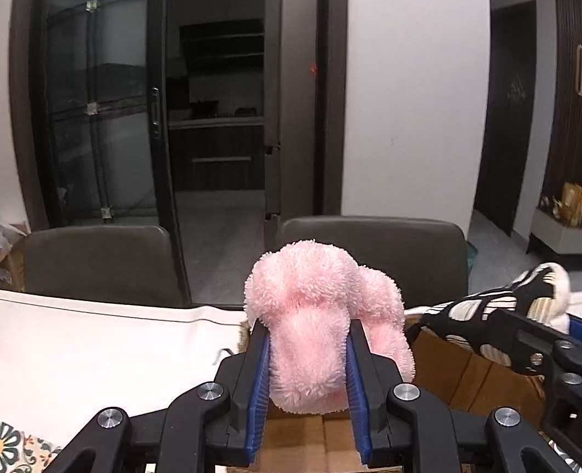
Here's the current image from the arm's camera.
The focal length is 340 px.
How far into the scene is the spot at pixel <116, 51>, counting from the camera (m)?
About 1.151 m
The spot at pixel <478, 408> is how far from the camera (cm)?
About 26.8 cm
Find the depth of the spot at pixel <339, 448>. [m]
About 0.296 m
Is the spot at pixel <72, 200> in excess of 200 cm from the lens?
No
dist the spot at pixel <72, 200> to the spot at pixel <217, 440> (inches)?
About 70.6 in
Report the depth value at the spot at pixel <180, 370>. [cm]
About 41.0 cm
